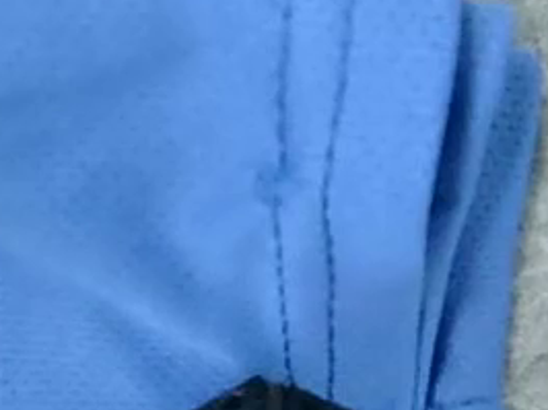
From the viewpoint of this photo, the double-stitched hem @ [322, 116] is 11.1 cm away.
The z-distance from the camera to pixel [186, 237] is 12.0 cm.
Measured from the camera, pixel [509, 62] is 11.0 cm away.
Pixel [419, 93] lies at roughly 10.7 cm from the camera.
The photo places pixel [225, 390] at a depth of 12.4 cm.
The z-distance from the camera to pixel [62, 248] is 12.2 cm.
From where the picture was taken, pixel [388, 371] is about 11.7 cm away.
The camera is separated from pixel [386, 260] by 11.2 cm.
